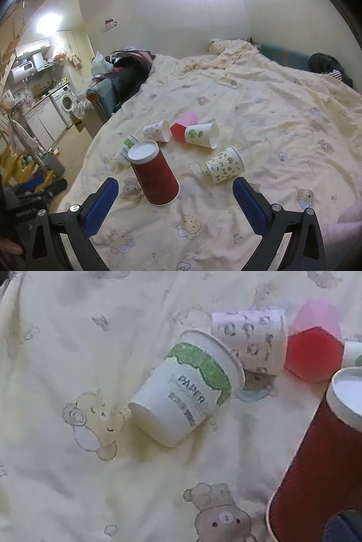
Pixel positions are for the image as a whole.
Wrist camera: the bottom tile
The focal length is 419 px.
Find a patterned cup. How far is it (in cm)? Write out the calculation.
Position in the image: (251, 337)
Opposite edges: (247, 310), (251, 374)
Apparent span = √((251 − 247)² + (374 − 310)²) = 64 px
Actual span ≈ 6.3 cm
Depth = focal length × actual span ÷ apparent span = 419 × 6.3 ÷ 64 = 41.2 cm
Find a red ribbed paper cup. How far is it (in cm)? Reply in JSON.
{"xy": [336, 462], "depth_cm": 23.0}
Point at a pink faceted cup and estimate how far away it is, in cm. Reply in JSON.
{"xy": [312, 345], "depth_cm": 40.2}
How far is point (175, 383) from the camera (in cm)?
32.7
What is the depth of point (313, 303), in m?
0.46
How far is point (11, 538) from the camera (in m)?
0.24
